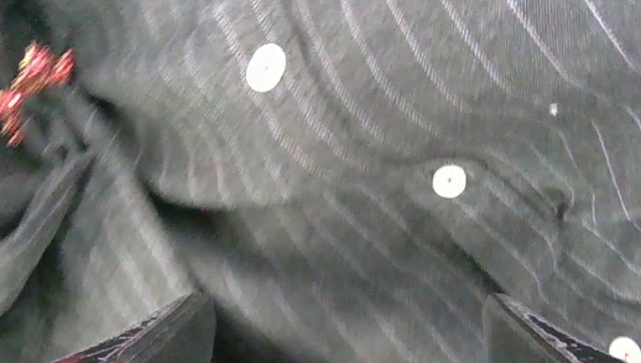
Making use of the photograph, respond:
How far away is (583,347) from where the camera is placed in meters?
0.10

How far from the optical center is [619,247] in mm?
183

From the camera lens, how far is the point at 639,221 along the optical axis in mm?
177

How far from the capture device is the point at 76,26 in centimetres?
23.7

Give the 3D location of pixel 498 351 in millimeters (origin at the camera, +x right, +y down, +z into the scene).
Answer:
(44, 42, 127)

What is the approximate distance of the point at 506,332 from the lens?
11.9 centimetres

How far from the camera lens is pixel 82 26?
0.773 feet

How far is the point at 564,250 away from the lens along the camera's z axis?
190mm

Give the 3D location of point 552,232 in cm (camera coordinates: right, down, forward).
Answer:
(8.5, 1.8, 18.9)

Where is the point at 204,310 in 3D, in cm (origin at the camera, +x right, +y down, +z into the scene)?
(-3.1, 3.5, 14.4)

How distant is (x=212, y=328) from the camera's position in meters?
0.15

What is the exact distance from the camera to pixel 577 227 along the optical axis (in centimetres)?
18.8
